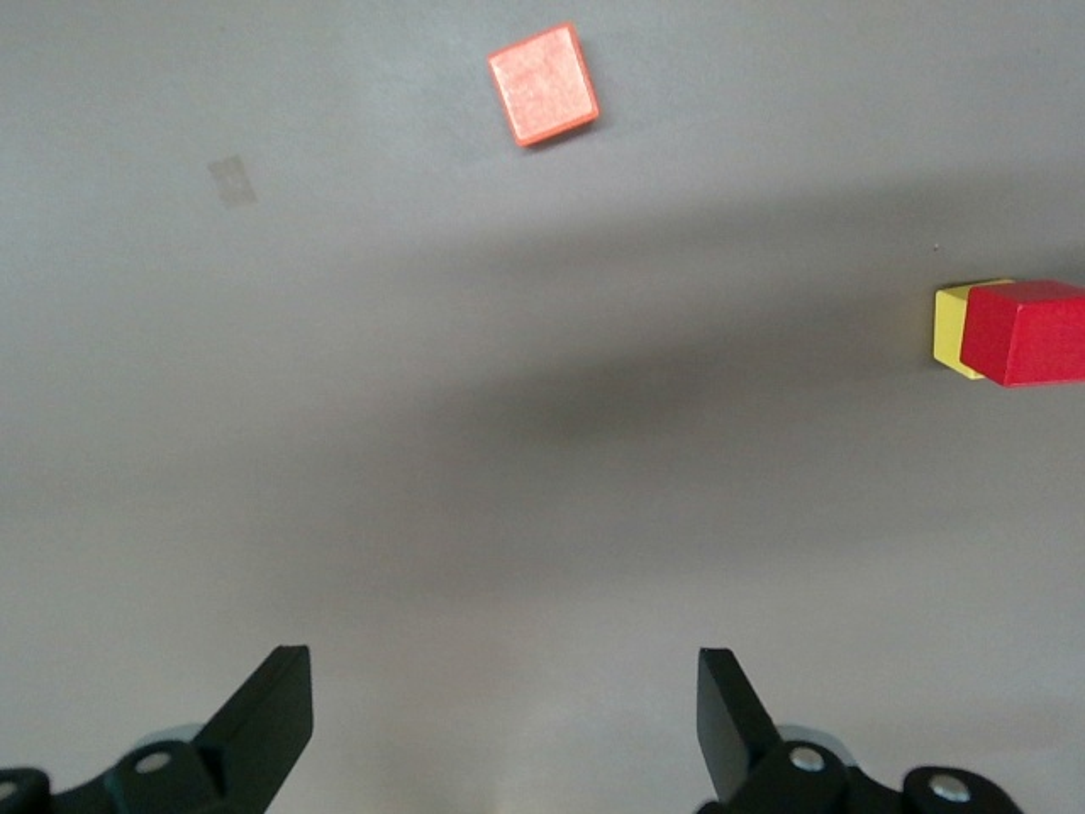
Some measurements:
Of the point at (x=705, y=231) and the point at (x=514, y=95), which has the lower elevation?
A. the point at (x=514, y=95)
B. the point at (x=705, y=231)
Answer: B
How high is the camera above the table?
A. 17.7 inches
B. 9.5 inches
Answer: A
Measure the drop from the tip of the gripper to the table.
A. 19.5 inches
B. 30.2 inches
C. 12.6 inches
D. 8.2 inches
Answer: C
